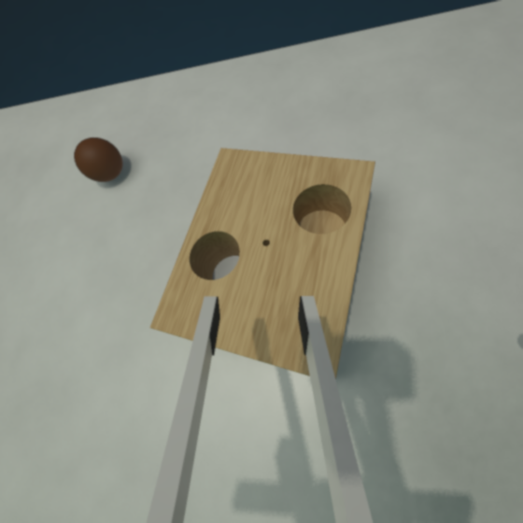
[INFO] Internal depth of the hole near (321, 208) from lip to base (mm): 35
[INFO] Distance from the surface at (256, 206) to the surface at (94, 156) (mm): 177
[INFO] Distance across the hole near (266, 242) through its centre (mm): 5
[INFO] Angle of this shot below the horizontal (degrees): 66
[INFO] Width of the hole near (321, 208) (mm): 39
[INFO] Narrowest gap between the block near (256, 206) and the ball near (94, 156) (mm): 120
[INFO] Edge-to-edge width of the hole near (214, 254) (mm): 36
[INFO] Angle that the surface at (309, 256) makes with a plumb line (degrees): 90
